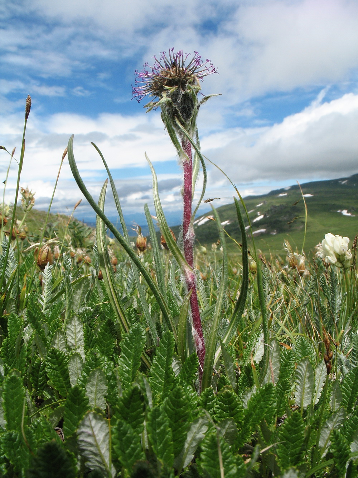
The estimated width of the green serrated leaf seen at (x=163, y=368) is 0.3 inches.
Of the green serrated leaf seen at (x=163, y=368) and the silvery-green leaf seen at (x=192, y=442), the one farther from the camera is the green serrated leaf.
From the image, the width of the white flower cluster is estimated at 1.0 inches.
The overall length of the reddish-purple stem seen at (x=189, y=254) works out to 3.9 inches.
